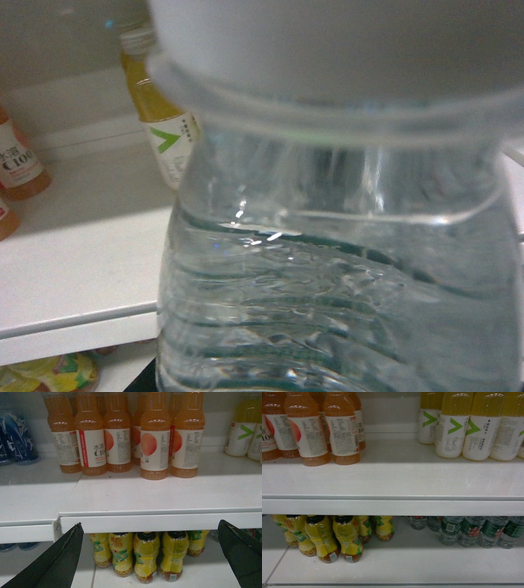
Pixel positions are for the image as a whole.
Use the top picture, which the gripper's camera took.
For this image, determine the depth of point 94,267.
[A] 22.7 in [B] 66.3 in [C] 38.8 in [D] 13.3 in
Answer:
D
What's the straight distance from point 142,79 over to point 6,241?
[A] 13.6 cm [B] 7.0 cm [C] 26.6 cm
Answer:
C
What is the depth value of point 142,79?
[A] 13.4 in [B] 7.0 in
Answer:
A
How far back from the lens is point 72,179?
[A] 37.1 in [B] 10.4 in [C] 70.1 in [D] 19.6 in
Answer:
D
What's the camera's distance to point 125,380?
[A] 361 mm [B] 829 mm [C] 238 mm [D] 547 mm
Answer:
D
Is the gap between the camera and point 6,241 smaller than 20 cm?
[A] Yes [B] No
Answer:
B
